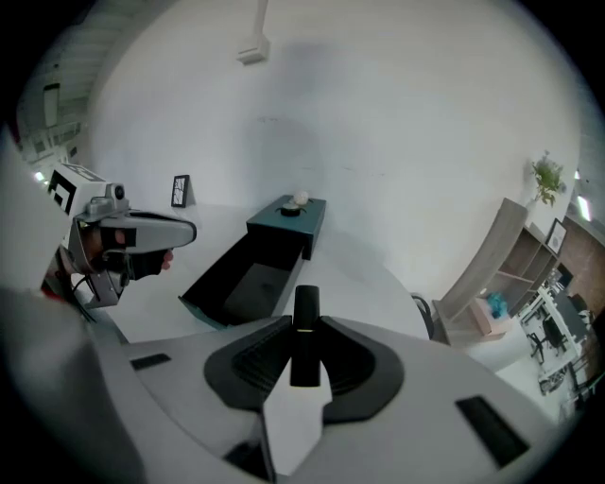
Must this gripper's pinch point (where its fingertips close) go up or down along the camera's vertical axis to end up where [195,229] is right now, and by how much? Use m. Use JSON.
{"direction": "up", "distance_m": 0.070}

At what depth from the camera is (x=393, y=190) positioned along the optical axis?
1.266 feet

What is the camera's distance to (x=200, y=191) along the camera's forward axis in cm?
53.8

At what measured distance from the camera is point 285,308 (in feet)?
0.681

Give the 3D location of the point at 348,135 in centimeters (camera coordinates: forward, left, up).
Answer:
(33.7, -12.4, 30.6)

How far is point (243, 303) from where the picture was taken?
0.736 ft

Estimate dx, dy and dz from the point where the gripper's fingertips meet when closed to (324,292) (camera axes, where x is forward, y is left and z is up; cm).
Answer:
(13.3, -4.2, -3.2)

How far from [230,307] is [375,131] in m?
0.540

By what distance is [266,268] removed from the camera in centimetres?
30.9

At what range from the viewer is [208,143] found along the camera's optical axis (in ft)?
1.365

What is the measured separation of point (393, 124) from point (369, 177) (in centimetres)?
17.2

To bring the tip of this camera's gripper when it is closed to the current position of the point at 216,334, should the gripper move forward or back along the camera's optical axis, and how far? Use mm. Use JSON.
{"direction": "back", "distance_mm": 41}

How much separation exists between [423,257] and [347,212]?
368 mm

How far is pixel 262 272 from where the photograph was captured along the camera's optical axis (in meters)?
0.298

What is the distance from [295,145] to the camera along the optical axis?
1.251 feet

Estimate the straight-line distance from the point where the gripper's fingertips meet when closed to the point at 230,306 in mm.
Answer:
169

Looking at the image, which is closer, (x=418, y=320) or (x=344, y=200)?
(x=418, y=320)

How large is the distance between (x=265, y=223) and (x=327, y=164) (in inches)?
10.71

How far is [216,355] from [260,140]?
1.719 ft

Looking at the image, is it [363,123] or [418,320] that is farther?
[363,123]

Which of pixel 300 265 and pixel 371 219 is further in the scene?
pixel 371 219

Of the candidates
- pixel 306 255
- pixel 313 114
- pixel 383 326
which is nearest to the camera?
pixel 383 326

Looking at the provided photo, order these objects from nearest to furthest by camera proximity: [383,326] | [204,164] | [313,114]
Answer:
[383,326]
[313,114]
[204,164]

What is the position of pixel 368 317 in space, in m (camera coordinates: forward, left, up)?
(0.203, -0.102, -0.118)

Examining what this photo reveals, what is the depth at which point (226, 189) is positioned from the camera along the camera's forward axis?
50.8 centimetres

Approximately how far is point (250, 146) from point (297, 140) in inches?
6.44

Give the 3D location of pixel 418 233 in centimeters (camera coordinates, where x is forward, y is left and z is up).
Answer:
(43.2, -40.8, 3.9)
